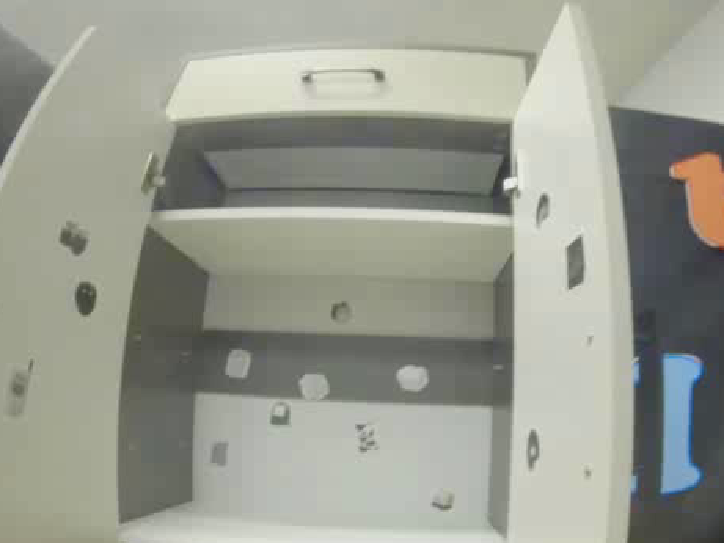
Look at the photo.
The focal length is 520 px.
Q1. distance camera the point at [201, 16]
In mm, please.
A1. 1960

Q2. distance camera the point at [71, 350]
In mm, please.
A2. 466

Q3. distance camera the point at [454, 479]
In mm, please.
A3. 752

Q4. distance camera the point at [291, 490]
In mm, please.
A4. 765

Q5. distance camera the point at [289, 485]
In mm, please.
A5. 768

